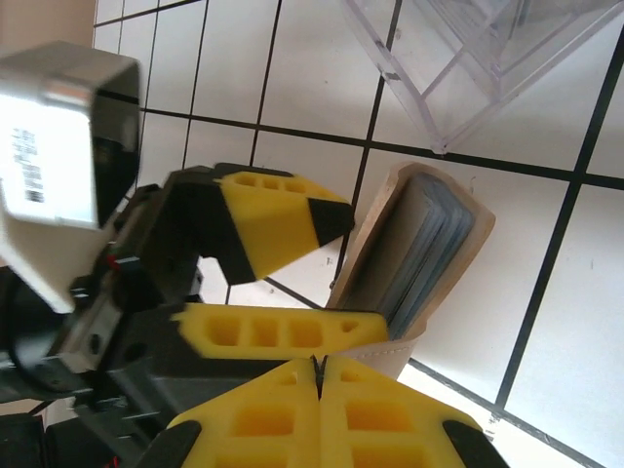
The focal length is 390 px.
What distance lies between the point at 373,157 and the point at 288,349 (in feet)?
0.426

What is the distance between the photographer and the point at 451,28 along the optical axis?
0.573 ft

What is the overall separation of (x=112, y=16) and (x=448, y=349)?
1.781 ft

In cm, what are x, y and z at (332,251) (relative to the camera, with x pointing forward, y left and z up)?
(22.4, -1.2, -0.8)

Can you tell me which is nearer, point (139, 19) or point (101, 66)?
point (101, 66)

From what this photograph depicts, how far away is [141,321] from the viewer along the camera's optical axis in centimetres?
11.2

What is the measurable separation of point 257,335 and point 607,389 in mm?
126

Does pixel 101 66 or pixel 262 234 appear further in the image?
pixel 262 234

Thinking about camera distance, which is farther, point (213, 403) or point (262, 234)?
point (262, 234)

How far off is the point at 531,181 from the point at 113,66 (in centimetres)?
15.5

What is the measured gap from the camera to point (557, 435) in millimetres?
146

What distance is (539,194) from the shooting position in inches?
5.94

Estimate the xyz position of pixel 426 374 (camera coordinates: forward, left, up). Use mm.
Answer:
(184, -55, -66)

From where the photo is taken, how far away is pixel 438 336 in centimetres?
18.0

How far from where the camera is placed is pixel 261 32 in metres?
0.272

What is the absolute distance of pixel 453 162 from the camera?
6.90 inches

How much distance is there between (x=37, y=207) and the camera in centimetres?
11.0

